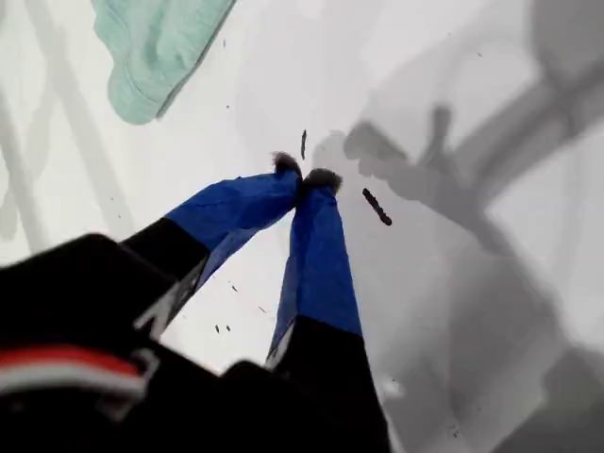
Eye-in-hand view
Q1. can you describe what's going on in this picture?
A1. a black gripper with blue-wrapped fingers is reaching down over a white surface that has some dark marks on it. a piece of light green cloth lies near the top left. shadows fall across the right side.

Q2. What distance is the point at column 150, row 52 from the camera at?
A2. 231 millimetres

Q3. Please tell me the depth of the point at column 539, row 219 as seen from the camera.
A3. 130 millimetres

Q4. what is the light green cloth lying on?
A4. a white surface

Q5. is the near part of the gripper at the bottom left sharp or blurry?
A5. blurry

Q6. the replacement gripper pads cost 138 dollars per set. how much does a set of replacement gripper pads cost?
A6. a set costs 138 dollars.

